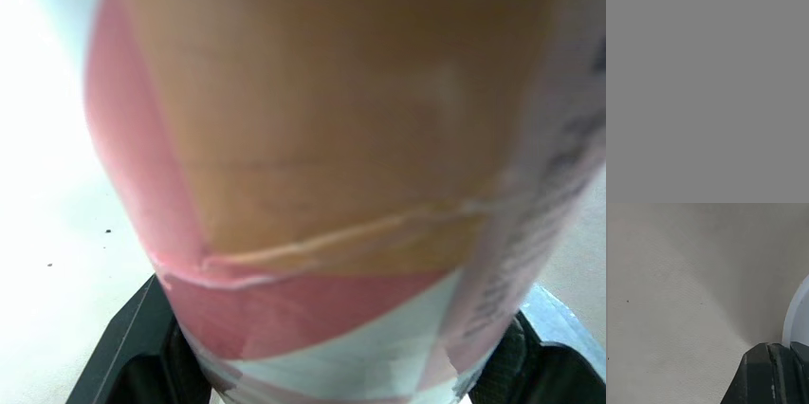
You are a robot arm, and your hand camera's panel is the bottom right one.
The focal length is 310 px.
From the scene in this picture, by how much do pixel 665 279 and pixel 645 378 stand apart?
0.038 meters

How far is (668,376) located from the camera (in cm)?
11.9

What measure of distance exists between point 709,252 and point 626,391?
0.204 feet

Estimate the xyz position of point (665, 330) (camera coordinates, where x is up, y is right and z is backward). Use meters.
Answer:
(-0.010, -0.015, -0.117)

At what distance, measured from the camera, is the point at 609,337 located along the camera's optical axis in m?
0.122

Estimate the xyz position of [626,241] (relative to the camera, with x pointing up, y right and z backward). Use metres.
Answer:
(0.022, -0.028, -0.117)

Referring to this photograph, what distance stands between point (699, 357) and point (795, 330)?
0.127 ft

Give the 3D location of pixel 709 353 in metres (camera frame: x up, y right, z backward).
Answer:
(-0.018, 0.000, -0.115)

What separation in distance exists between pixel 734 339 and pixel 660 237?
0.145ft

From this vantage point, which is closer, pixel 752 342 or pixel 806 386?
pixel 806 386

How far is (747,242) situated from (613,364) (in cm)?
6.8

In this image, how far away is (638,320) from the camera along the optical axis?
119 millimetres

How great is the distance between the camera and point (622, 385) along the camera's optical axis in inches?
4.88

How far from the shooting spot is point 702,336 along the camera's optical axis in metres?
0.114

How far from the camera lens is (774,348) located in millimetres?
78

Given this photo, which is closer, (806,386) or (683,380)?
(806,386)

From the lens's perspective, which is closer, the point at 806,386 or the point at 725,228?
the point at 806,386

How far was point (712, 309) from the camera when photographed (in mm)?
112

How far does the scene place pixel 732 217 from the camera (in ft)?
0.352

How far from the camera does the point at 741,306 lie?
0.110m

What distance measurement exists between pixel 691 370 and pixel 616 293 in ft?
0.128
